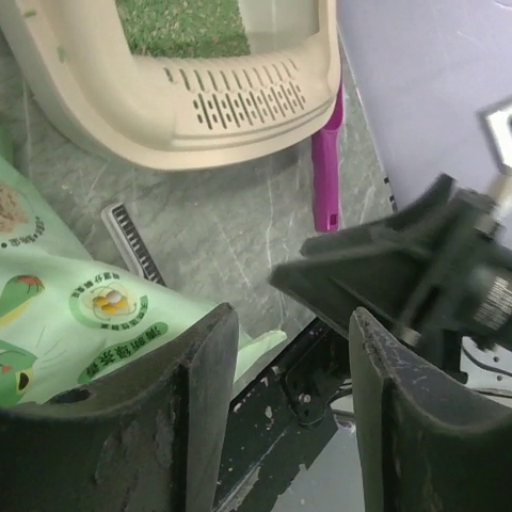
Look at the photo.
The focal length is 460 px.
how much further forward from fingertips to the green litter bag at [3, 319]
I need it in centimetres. 2.8 cm.
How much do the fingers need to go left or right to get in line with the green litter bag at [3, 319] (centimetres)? 13.6 cm to the left.
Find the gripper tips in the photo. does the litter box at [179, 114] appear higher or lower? Higher.
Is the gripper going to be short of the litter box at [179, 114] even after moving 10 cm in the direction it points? Yes.
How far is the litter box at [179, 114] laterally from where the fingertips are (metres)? 0.079 m to the left.
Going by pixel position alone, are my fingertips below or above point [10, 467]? Above.
